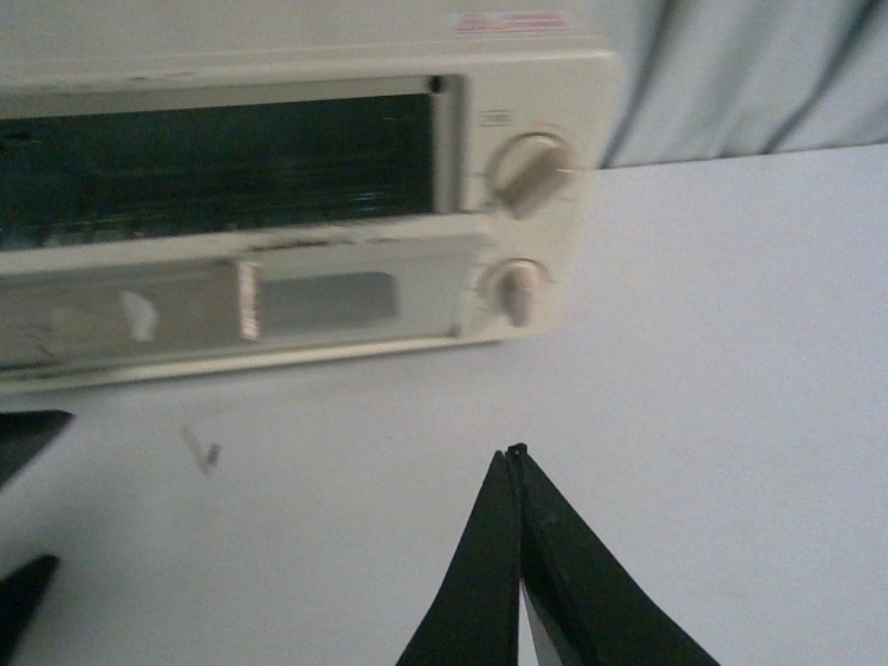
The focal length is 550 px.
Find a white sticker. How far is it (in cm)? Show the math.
Location: (466, 24)
Edge pixels: (451, 24), (573, 21)
Apparent span = √((573 - 451)² + (24 - 21)²) = 122 px
Physical span ≈ 5.1 cm
Depth = focal length · physical span / apparent span = 550 · 5.1 / 122 = 23.0 cm
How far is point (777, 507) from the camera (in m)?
0.30
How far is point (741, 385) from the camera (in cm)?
35.4
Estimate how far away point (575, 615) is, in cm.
6.3
